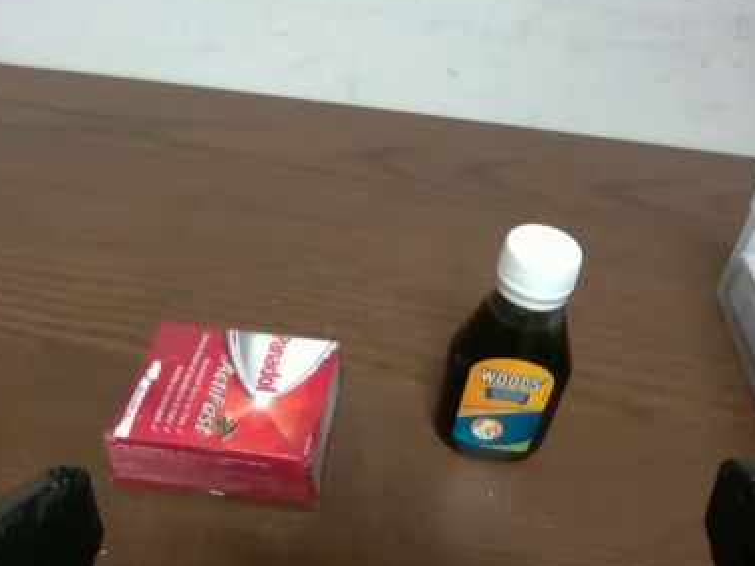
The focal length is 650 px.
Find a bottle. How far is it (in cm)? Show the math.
Position in the image: (509, 366)
Edges: (459, 331), (568, 352)
Apparent size = √((568 − 459)² + (352 − 331)²) = 111 px
Physical size ≈ 4.6 cm
Depth = focal length × physical size ÷ apparent size = 650 × 4.6 ÷ 111 = 26.9 cm
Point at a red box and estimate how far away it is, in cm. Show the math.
Position in the image: (221, 425)
Edges: (130, 400), (329, 424)
Apparent size = √((329 − 130)² + (424 − 400)²) = 200 px
Physical size ≈ 8.3 cm
Depth = focal length × physical size ÷ apparent size = 650 × 8.3 ÷ 200 = 27.0 cm
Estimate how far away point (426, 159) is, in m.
0.534
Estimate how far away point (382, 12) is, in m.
0.554
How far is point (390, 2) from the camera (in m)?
0.549
